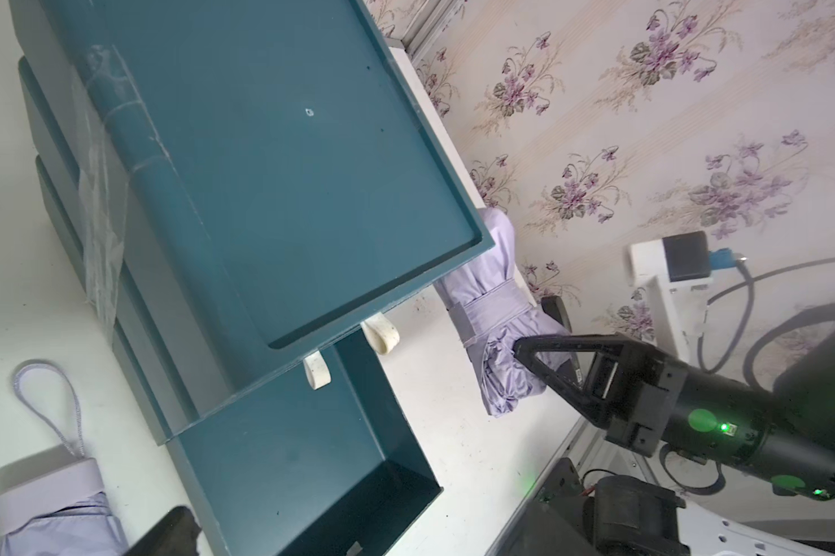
The along-axis distance from the fingertips to the stowed umbrella at pixel (497, 315) works out to 218 millimeters.
The horizontal offset in the image from the tool tip to the stowed umbrella at pixel (497, 315) is 108 millimeters to the right.
